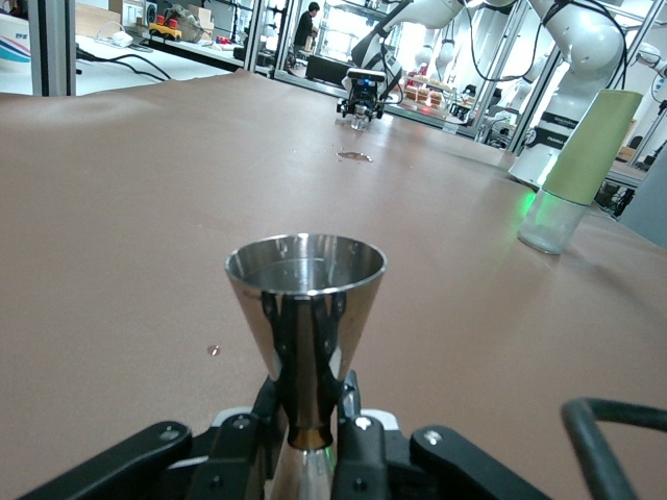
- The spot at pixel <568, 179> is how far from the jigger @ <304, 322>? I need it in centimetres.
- Straight line: 59.0 cm.
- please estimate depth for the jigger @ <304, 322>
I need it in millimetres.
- 109 mm.
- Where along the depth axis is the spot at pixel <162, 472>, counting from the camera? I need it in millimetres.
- About 104 mm.
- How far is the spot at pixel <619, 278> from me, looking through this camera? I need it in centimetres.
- 60.4 cm.
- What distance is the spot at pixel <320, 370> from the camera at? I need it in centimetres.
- Around 11.8 cm.
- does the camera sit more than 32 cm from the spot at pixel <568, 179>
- yes
